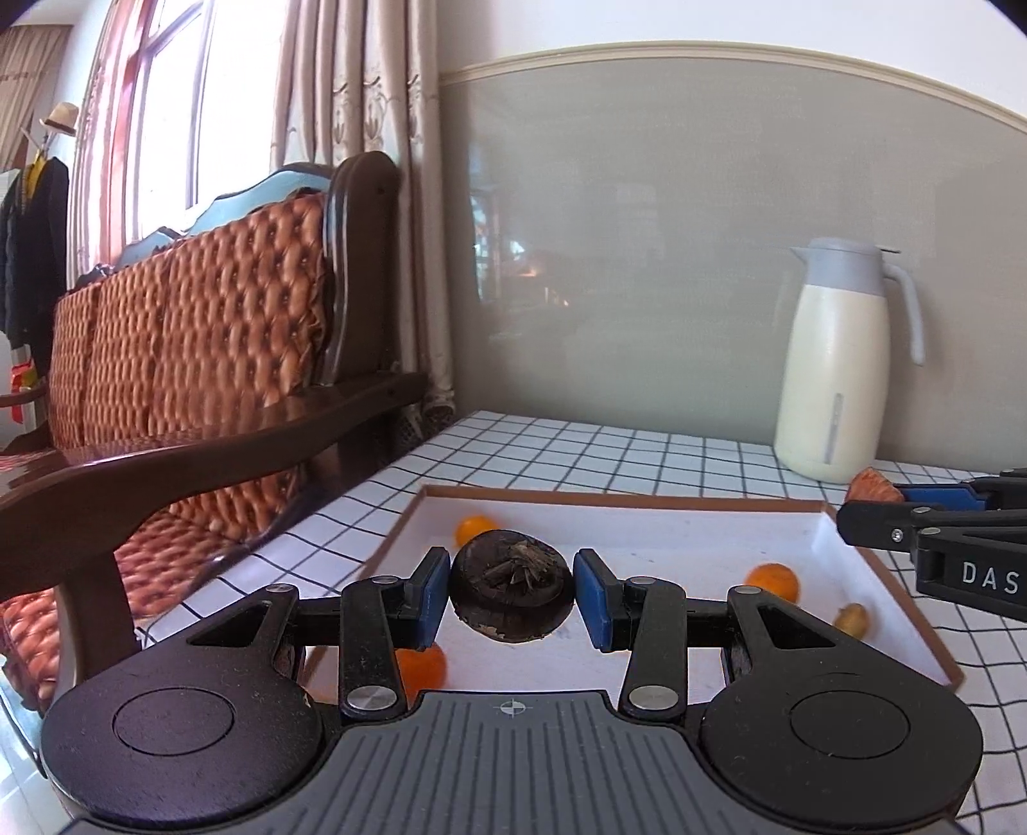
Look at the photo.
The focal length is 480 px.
- If air were blown at the white tray at column 707, row 553 from the photo's middle outward, which way would the white tray at column 707, row 553 be pushed, right or left?
- Right.
- After spinning the image a half circle, would the white tray at column 707, row 553 lie right or left of centre?
- Left.
